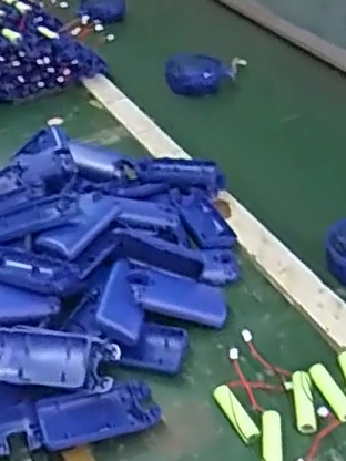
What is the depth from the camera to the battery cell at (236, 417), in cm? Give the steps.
Opposite edges: (217, 386), (255, 441)
Real size across the view: about 5.3 cm
Apparent size = sqrt((255 - 217)^2 + (441 - 386)^2) = 67 px
Focal length: about 650 px
Depth = focal length * real size / apparent size = 650 * 5.3 / 67 = 51.4 cm
